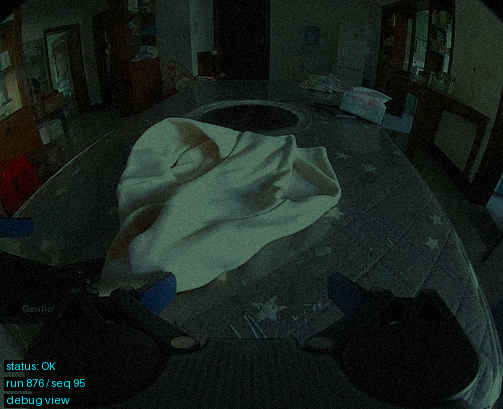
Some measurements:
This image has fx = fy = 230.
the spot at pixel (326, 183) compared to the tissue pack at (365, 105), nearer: spot at pixel (326, 183)
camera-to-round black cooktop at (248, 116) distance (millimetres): 528
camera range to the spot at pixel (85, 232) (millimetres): 232
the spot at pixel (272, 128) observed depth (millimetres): 464
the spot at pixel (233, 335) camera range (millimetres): 156
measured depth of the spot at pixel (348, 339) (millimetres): 56
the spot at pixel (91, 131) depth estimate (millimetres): 2625
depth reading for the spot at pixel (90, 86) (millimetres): 3263
